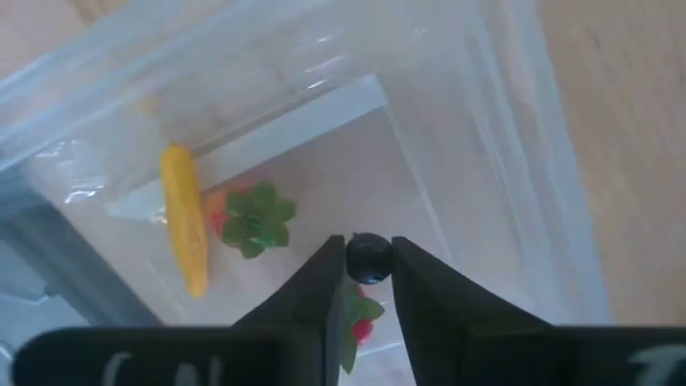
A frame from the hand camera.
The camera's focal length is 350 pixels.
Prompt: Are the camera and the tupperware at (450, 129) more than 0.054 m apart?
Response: yes

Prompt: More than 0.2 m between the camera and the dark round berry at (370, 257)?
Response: no

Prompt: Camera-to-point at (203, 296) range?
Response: 0.17 m

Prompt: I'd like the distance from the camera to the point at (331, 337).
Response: 0.06 m

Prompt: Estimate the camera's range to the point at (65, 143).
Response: 0.15 m

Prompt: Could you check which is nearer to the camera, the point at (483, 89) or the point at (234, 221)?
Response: the point at (483, 89)

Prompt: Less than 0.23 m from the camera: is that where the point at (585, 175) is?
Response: yes

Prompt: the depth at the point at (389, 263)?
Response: 0.10 m

